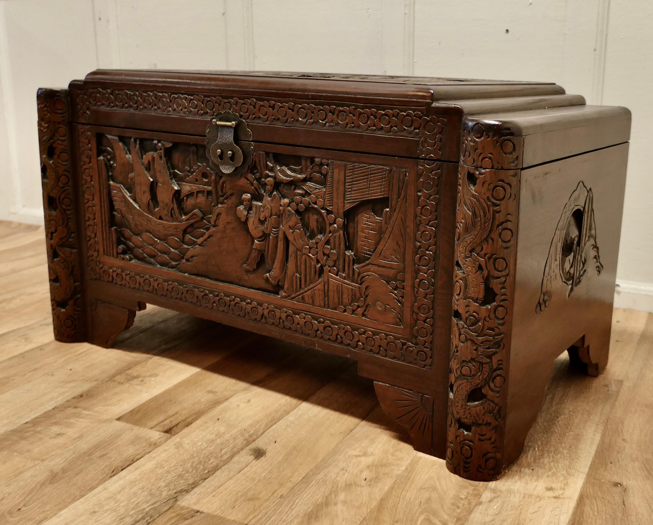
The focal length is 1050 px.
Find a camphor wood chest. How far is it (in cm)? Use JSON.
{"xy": [349, 231], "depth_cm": 169.1}
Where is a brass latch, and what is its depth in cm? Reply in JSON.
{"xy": [228, 144], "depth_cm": 177.8}
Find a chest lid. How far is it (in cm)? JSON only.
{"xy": [297, 108], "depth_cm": 169.1}
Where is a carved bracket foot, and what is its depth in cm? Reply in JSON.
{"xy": [409, 413], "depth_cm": 166.5}
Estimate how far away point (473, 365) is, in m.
1.555
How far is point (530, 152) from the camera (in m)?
1.510
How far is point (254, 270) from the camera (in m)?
1.815
